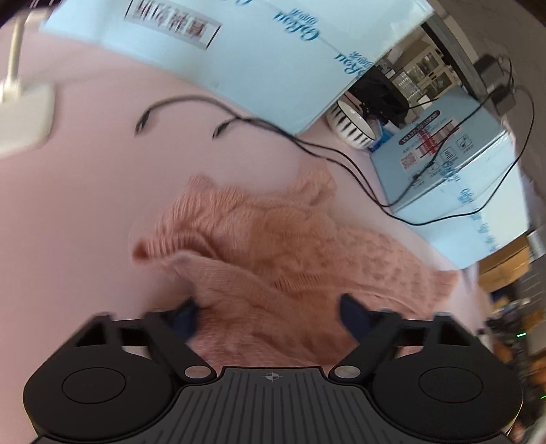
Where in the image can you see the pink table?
(85, 191)

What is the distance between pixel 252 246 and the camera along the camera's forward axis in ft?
0.623

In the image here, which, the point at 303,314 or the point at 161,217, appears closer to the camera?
the point at 161,217

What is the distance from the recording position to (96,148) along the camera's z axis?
0.154m

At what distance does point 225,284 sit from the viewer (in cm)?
15.7

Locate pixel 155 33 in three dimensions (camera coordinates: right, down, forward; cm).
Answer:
(-14.3, -24.6, 21.0)

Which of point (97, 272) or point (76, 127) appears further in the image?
point (76, 127)

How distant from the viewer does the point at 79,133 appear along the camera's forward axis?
14.9cm

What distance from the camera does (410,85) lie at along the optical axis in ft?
7.667

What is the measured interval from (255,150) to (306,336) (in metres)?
0.198

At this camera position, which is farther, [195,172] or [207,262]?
[195,172]

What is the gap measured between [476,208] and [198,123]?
0.522 metres

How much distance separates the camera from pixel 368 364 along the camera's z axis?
65mm

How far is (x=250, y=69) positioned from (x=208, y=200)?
19.3cm

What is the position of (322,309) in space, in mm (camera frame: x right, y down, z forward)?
(39, 59, 196)

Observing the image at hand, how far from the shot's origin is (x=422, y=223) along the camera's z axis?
0.451m

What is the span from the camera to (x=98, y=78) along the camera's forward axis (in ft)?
0.596

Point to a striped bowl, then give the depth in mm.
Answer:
[351,126], 419 mm

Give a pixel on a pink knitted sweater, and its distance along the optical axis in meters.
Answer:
(273, 246), 0.201 meters

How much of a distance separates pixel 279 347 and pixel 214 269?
0.070 m
